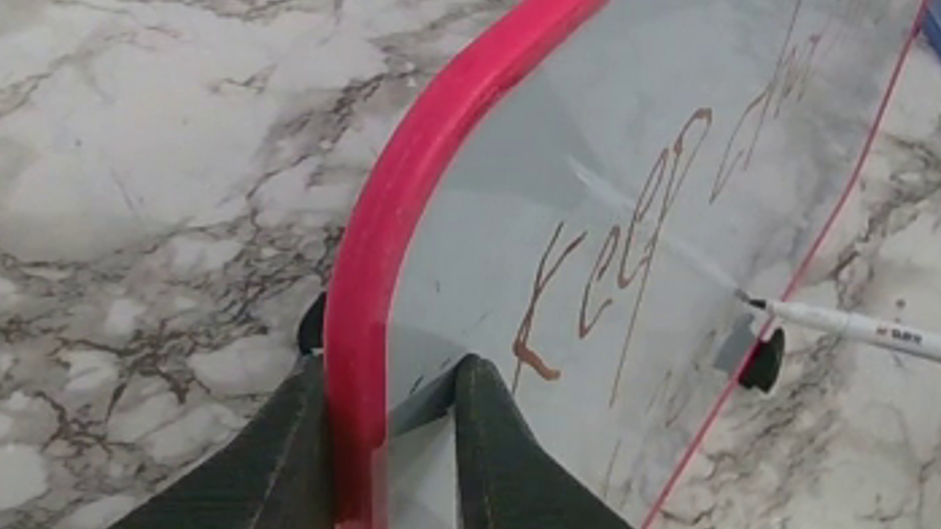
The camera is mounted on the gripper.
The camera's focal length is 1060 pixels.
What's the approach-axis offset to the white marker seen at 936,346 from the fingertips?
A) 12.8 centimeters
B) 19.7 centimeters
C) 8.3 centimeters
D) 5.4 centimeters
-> A
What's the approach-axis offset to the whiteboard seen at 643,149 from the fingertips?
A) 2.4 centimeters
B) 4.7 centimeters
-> B
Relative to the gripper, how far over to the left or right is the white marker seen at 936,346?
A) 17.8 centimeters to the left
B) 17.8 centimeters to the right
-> B
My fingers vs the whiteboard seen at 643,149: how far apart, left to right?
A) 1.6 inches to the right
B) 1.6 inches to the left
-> A
